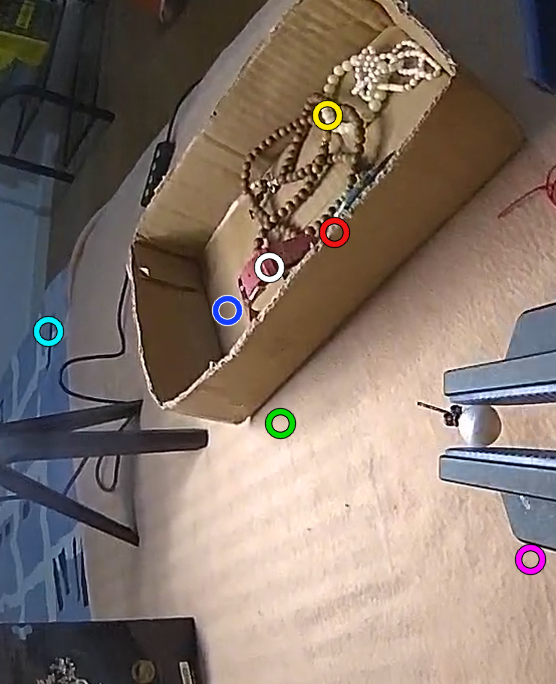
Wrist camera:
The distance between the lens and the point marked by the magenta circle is 9.0 in.
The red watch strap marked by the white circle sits 12.5 in from the camera.
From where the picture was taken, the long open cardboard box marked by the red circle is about 10.9 in away.
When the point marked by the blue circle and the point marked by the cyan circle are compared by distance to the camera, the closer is the point marked by the blue circle.
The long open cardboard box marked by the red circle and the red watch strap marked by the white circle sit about 2.0 in from each other.
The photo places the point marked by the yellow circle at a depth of 15.1 in.
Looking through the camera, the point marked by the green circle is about 15.0 in away.
